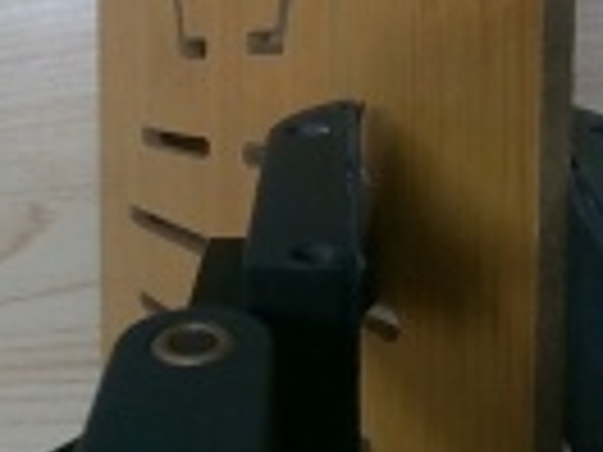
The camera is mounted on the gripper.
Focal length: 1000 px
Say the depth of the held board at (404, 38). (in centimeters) 9.2 centimeters
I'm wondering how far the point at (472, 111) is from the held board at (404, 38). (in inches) 0.5 inches
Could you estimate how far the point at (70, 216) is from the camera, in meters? 0.215 meters
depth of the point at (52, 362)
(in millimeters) 222 millimeters
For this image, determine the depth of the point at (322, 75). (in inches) 4.4 inches
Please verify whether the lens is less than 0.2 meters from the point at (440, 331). Yes
